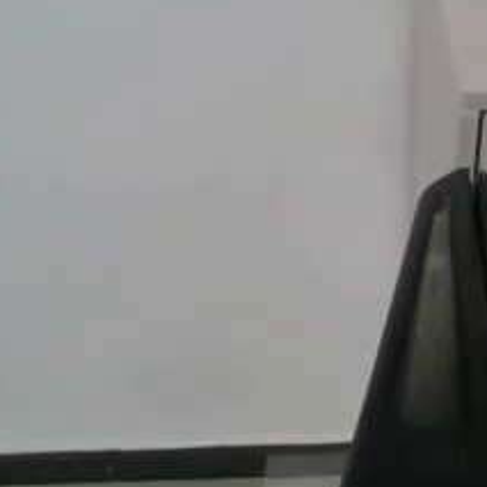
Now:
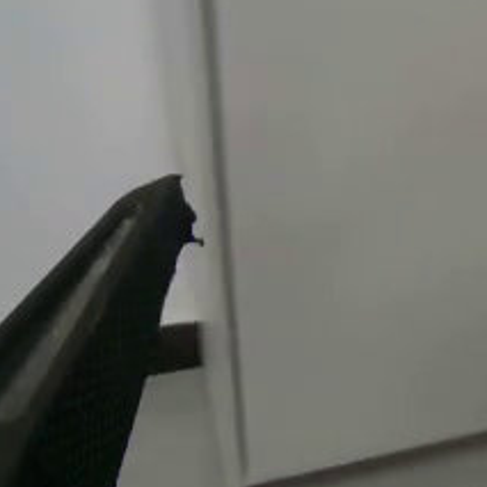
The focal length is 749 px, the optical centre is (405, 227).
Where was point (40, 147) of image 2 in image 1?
[312, 318]
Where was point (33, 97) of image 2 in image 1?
[315, 286]
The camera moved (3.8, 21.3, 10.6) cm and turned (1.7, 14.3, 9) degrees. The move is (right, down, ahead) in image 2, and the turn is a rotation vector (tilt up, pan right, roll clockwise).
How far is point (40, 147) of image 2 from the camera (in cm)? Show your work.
In image 1: (312, 318)
Lens distortion: small
Without the rotation = (312, 318) rotated by (-1.7, -14.3, -9) degrees = (131, 377)
Parallax in y = 377 − 147 = 230 px
Pixels from centre = 377 − 227 = 150 px
Depth = (focal length × move down − pixels from centre × move ahead) ÷ parallax = (749 × 21.3 − 150 × 10.6) ÷ 230 = (15953.7 − 1590) ÷ 230 = 14363.7 ÷ 230 = 62.5 cm
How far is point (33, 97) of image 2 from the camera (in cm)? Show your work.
In image 1: (315, 286)
Lens distortion: small
Without the rotation = (315, 286) rotated by (-1.7, -14.3, -9) degrees = (129, 342)
Parallax in y = 342 − 97 = 245 px
Pixels from centre = 342 − 227 = 115 px
Depth = (focal length × move down − pixels from centre × move ahead) ÷ parallax = (749 × 21.3 − 115 × 10.6) ÷ 245 = (15953.7 − 1219) ÷ 245 = 14734.7 ÷ 245 = 60.1 cm
